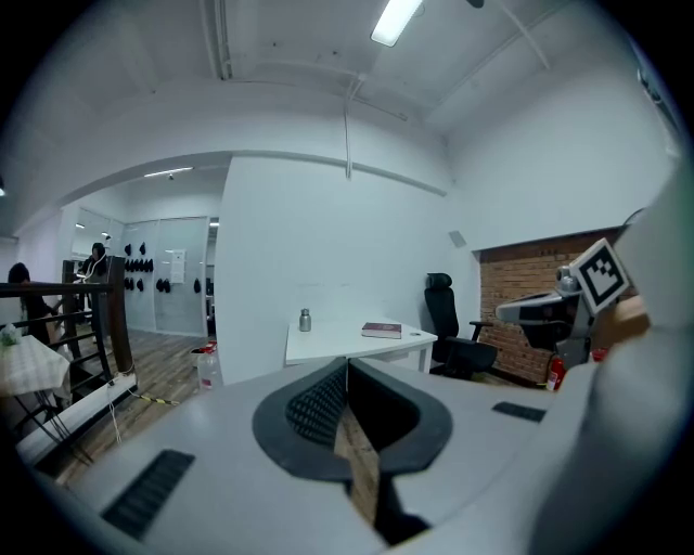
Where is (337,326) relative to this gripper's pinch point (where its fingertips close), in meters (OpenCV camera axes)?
(-0.067, 0.287, 0.998)

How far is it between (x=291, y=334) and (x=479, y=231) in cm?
208.7

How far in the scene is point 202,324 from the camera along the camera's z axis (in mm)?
2701

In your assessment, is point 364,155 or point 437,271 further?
point 437,271

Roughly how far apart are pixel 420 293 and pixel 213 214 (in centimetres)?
390.8

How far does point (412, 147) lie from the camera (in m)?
1.574

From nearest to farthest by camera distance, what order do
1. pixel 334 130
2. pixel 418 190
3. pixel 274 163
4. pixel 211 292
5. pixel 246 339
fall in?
pixel 246 339 < pixel 274 163 < pixel 334 130 < pixel 418 190 < pixel 211 292

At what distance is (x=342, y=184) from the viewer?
135.8 centimetres

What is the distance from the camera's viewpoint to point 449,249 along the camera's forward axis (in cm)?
172.9

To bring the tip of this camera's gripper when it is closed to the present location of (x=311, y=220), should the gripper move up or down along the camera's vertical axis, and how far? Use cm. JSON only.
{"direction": "up", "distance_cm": 52.0}

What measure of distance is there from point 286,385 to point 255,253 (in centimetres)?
127.5

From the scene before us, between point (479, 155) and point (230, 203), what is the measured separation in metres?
2.628

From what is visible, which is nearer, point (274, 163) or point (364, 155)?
point (274, 163)

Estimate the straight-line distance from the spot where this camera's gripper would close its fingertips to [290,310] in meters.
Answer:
1.189

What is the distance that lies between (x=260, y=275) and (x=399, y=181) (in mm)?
1628

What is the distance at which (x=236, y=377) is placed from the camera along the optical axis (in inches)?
41.26

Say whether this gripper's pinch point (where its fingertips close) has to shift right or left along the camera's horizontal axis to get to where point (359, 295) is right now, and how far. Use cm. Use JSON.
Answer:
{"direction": "right", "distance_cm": 10.3}

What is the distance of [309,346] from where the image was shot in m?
0.757

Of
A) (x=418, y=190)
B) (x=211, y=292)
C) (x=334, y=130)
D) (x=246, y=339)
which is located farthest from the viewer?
(x=211, y=292)

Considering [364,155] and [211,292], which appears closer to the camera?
[364,155]

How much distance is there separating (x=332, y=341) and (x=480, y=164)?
237.1 cm

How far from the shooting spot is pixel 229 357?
1043mm

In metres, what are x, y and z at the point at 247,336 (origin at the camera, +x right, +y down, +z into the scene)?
(-0.748, 0.446, 1.097)

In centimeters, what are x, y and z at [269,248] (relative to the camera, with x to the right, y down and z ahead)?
(-58.4, -22.3, 116.8)

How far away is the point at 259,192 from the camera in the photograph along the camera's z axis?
45.19 inches

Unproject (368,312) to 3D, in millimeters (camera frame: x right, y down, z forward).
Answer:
(188, 301, 1386)

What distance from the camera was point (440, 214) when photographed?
67.44 inches
